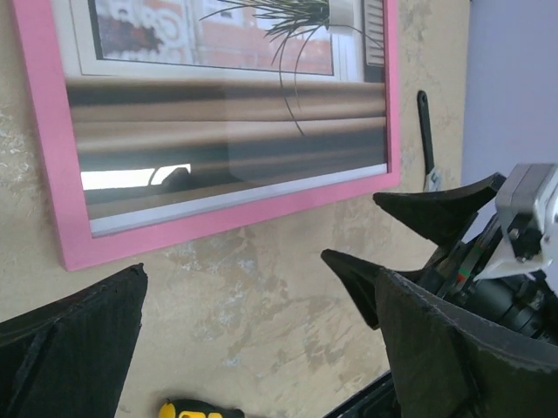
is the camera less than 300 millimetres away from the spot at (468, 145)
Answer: No.
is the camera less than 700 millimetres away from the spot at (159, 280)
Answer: Yes.
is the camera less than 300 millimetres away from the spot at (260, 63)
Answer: No.
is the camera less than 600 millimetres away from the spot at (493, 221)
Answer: Yes.
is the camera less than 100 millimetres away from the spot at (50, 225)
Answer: No.
